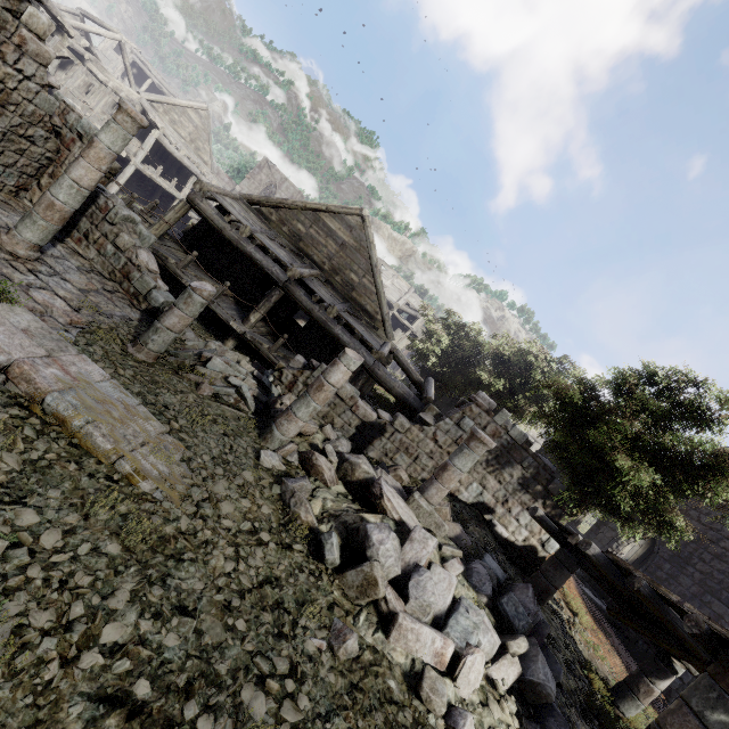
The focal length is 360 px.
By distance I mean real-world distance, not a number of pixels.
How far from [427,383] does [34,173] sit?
530 inches

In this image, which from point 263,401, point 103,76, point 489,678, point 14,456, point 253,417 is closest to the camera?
point 14,456

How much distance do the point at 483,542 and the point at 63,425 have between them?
927 cm

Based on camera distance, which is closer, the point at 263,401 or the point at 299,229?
the point at 263,401

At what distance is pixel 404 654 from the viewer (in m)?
5.12

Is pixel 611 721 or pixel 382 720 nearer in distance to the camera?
pixel 382 720

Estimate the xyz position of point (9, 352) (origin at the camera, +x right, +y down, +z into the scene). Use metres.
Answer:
(-4.82, -0.16, 4.95)

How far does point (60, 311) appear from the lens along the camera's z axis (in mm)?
7355

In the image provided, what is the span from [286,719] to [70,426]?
4364mm

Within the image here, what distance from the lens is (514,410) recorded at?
2439cm

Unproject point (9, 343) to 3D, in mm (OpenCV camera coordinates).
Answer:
(-4955, -294, 5090)

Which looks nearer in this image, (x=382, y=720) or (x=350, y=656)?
(x=382, y=720)

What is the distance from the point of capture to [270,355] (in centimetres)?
1270

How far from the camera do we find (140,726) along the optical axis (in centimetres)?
301

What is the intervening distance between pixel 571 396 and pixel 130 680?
42.5 ft

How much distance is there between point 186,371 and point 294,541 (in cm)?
492

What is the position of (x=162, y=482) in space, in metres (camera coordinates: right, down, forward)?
(-2.86, 1.67, 5.16)

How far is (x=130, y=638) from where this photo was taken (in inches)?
136

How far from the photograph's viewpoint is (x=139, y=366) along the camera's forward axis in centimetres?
759

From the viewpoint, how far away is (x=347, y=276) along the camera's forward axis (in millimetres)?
14984

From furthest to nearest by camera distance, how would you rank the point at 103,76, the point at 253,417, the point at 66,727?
1. the point at 103,76
2. the point at 253,417
3. the point at 66,727

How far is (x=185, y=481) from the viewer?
217 inches

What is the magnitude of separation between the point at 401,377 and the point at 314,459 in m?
54.3
